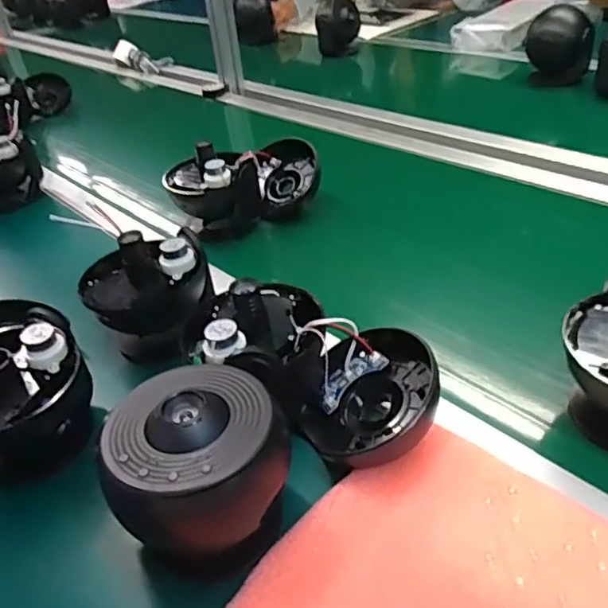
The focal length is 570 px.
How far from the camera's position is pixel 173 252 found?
1.719 ft

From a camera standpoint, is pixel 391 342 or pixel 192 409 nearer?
pixel 192 409

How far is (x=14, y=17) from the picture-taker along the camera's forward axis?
2.093 meters

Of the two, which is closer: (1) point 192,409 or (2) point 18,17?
(1) point 192,409

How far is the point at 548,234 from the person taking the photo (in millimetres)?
668

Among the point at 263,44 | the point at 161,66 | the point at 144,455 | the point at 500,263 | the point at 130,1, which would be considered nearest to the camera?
the point at 144,455

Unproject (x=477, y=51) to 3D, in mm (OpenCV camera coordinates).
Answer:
(388, -564, 1269)

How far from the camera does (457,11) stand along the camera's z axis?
1.767 m

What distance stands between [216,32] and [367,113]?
1.152ft

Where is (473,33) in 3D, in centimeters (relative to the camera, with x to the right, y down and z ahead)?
(37.9, -60.5, 126.9)

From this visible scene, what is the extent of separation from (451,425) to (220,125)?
0.977m

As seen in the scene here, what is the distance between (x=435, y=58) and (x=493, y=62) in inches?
26.02

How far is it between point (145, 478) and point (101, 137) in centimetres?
109.2

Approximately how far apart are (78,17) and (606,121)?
1755 millimetres

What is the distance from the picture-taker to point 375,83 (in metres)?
1.980

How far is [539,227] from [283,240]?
308 millimetres

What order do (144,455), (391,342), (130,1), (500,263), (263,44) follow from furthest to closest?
(130,1), (263,44), (500,263), (391,342), (144,455)

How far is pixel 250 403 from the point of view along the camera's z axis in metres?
0.350

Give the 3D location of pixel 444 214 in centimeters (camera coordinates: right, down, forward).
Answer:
(17.5, -11.1, 70.7)

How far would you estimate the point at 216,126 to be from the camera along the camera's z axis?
1.253 meters

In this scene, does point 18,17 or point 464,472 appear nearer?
point 464,472

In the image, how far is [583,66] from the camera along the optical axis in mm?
1022

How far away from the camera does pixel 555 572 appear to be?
13.37 inches
